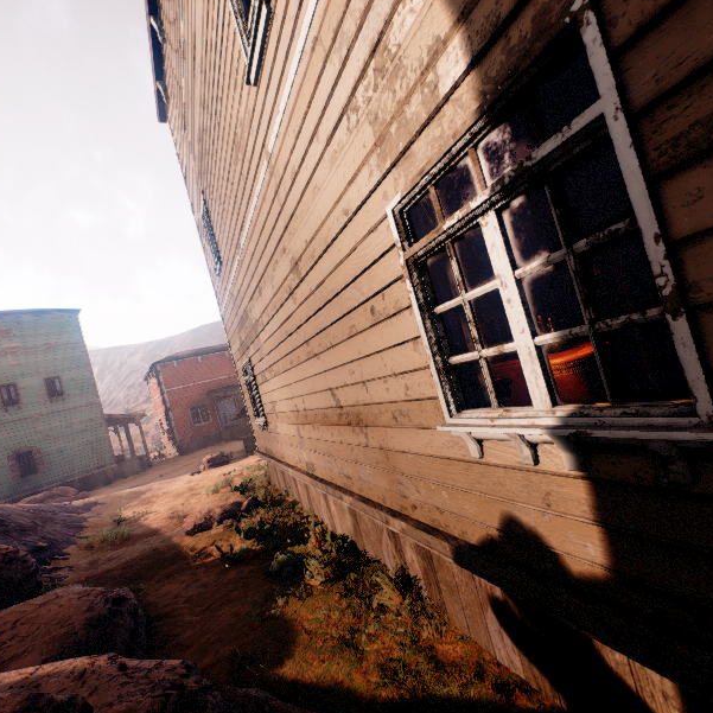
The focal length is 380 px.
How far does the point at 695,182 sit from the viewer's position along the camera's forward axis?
3.68ft

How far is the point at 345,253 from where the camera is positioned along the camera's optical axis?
322cm

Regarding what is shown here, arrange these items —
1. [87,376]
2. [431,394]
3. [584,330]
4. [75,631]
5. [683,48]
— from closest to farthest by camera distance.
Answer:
[683,48] < [584,330] < [431,394] < [75,631] < [87,376]

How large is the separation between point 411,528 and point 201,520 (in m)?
6.71

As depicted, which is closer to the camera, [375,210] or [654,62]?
[654,62]

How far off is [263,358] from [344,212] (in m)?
4.65

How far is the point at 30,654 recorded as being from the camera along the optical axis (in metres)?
3.56

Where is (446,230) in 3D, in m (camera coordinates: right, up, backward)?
(0.49, 0.68, -2.07)

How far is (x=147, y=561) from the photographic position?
729cm

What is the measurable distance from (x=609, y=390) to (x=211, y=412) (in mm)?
31186

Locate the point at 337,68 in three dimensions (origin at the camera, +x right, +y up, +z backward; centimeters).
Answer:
(-13, 202, -269)

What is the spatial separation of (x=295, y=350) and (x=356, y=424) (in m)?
1.78

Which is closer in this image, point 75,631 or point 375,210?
point 375,210

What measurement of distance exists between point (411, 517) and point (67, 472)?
26524mm

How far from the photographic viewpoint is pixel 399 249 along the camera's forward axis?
2.48 m

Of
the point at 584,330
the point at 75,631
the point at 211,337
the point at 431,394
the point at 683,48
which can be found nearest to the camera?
the point at 683,48

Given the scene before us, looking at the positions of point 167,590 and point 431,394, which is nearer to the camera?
point 431,394

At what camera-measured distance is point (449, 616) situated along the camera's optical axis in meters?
3.31

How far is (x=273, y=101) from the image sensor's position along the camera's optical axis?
12.6 feet

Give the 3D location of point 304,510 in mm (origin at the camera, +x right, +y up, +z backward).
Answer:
(-976, -2906, -7125)

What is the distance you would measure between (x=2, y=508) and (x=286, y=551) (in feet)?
32.8

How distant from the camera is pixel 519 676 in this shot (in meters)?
2.61

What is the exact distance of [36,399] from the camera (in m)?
22.4
